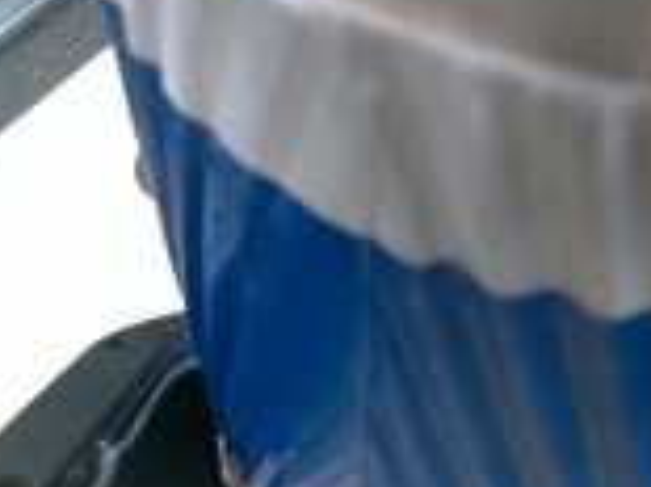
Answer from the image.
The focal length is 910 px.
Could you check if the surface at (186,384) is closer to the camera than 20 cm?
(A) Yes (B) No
(A) Yes
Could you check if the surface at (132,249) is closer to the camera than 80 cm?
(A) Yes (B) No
(A) Yes
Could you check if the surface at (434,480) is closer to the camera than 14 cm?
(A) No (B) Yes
(B) Yes
